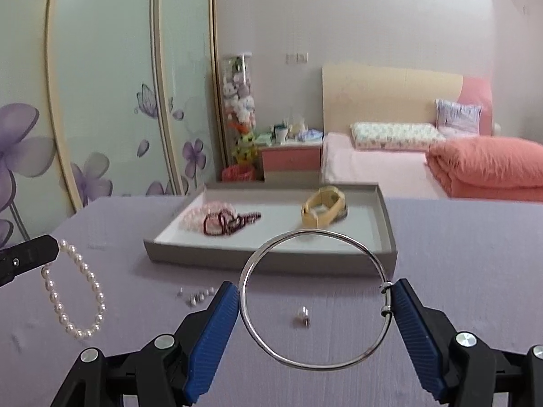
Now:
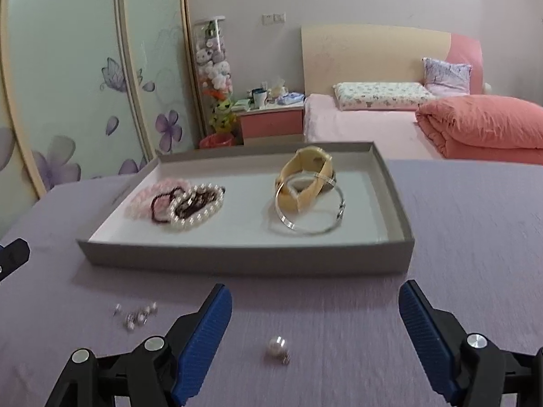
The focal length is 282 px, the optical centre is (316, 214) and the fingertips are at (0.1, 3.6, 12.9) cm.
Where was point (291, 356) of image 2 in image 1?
[311, 323]
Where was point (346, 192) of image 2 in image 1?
[354, 222]
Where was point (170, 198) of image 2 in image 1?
[219, 218]
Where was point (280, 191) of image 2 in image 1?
[304, 219]
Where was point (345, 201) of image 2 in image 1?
[353, 226]
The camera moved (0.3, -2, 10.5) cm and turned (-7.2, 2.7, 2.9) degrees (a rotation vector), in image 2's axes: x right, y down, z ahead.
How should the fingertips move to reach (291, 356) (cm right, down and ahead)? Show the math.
In image 1: (311, 323)
Lens distortion: too large to triangulate
Depth by eye ≈ 16.5 cm
Right of the camera ≈ -1.6 cm
Down from the camera ≈ 9.2 cm
From the fingertips = (right, down, depth) - fingertips = (-1.6, 9.2, 16.5) - (0.1, 3.6, 12.9) = (-1.7, 5.6, 3.6) cm
Between the fingers? no
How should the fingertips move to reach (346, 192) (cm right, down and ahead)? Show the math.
In image 1: (354, 222)
Lens distortion: small
With the camera's turn undone = (354, 222) rotated by (7.2, -2.7, -2.9) degrees = (340, 185)
Parallax in y = 185 - 192 = -7 px, too small to triangulate
Depth by eye ≈ 32.5 cm
Right of the camera = (x - centre x) · depth / focal length = (346 - 316) · 32.5 / 282 = 3.5 cm
Down from the camera = (y - centre y) · depth / focal length = (192 - 214) · 32.5 / 282 = -2.5 cm
From the fingertips = (right, down, depth) - fingertips = (3.5, -2.5, 32.5) - (0.1, 3.6, 12.9) = (3.4, -6.1, 19.6) cm
Between the fingers? no
